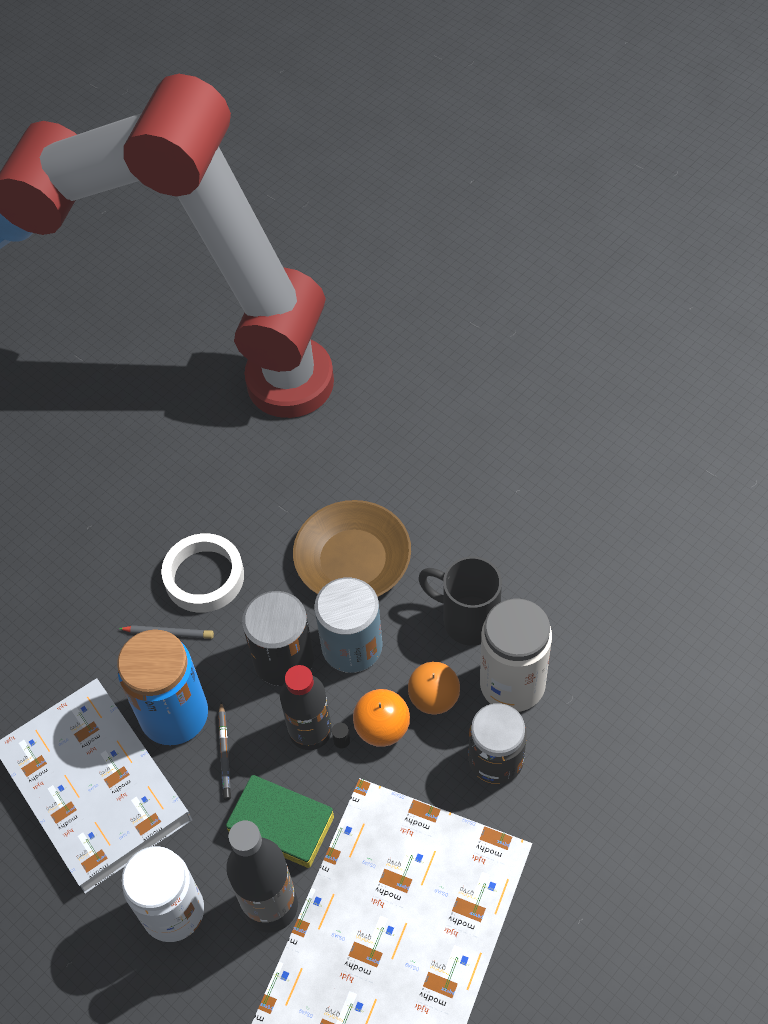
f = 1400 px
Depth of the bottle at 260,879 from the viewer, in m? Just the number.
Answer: 1.39
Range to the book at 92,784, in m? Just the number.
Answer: 1.59
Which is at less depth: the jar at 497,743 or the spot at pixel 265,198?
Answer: jar at 497,743
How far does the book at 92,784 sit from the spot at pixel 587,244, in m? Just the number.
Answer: 1.03
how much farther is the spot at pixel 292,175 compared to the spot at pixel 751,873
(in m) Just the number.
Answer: 0.59
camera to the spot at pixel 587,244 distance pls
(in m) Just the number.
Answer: 2.03
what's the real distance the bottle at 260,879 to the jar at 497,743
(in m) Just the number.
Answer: 0.30
